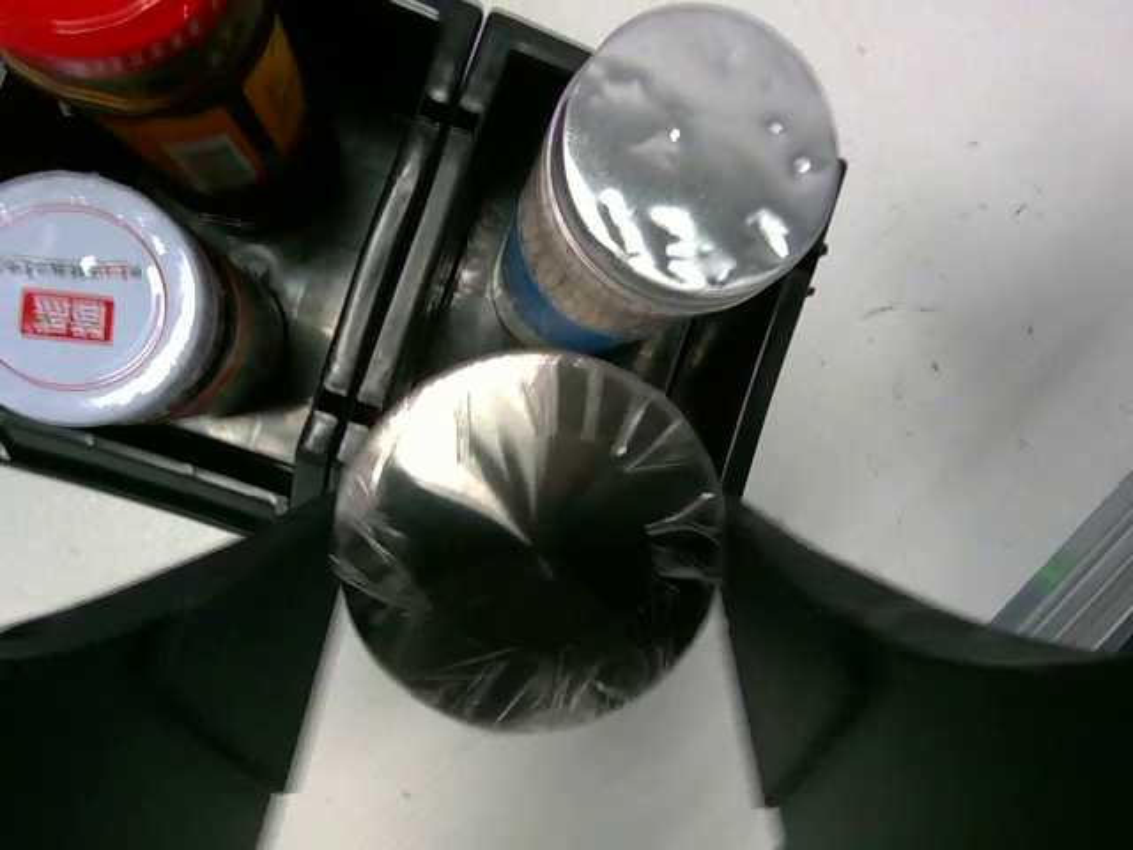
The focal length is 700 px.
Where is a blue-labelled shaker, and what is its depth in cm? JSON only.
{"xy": [682, 160], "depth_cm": 13.2}
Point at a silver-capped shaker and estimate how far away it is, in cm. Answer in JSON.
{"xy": [528, 532], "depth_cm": 11.6}
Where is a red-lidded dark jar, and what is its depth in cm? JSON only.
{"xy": [142, 45], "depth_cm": 13.5}
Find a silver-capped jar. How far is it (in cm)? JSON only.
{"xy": [98, 293], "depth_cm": 16.7}
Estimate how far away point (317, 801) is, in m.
0.27
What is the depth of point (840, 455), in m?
0.30
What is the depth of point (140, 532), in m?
0.26
